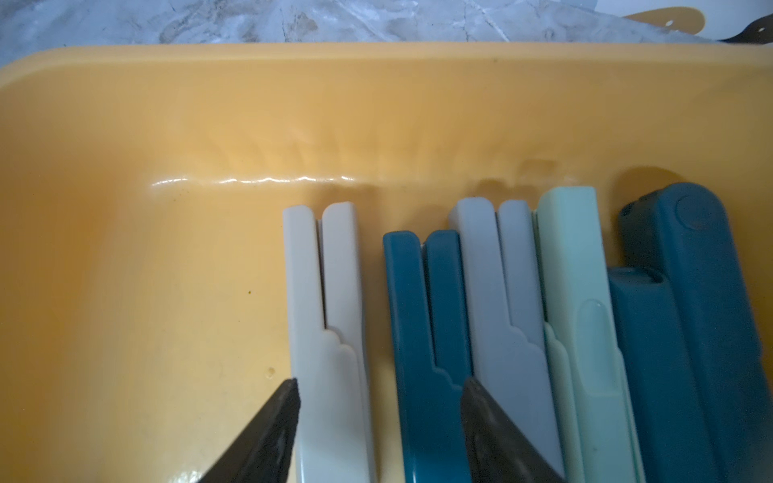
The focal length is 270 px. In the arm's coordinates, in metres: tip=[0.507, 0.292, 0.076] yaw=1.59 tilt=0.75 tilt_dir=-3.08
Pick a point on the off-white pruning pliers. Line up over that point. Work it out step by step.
Off-white pruning pliers: at (326, 313)
Going straight down, the gripper lands at: (386, 372)
Gap right in the picture ≈ -0.026 m
Gap up in the picture ≈ 0.027 m
Picture right, in the arm's axes = (cos(yaw), sin(yaw)) = (cos(1.59), sin(1.59)) = (-0.019, 1.000)
Picture up, in the arm's axes = (-sin(yaw), cos(yaw)) = (-1.000, -0.019)
Move = gap right × picture right + gap up × picture up = -0.026 × (-0.019, 1.000) + 0.027 × (-1.000, -0.019) = (-0.027, -0.027) m
New position = tip + move = (0.507, 0.292) + (-0.027, -0.027) = (0.480, 0.265) m
Length of the move = √((-0.027)² + (-0.027)²) = 0.038 m
Lined up already (within 0.02 m)? 0.038 ≥ 0.02, so no
